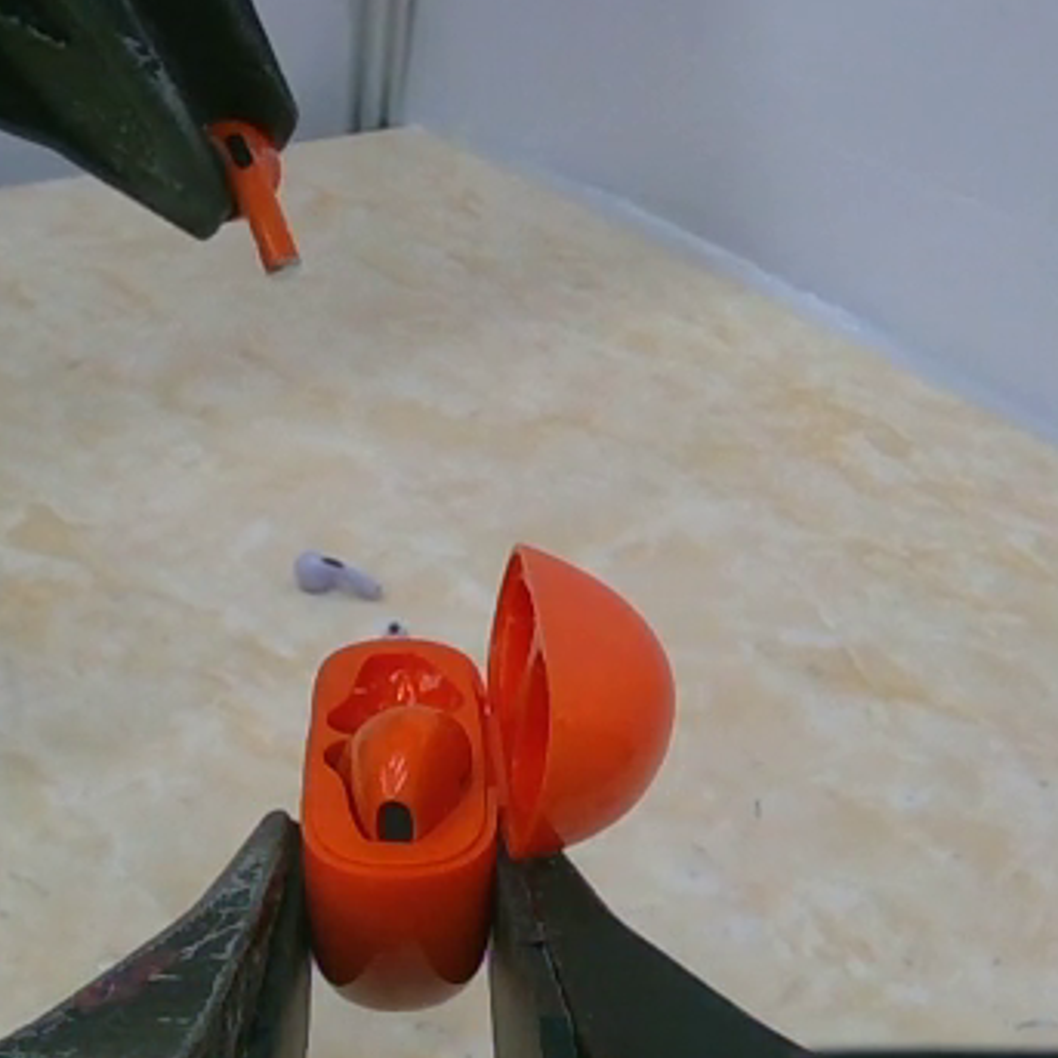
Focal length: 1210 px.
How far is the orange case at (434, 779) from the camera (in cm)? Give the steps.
Actual size ≈ 4.7 cm
Endpoints: (309, 912), (612, 592)
Apparent size = √((612 - 309)² + (912 - 592)²) = 441 px
Distance from the camera = focal length · actual size / apparent size = 1210 · 4.7 / 441 = 12.9 cm
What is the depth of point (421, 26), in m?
0.88
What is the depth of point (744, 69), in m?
0.69
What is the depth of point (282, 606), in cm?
44.3
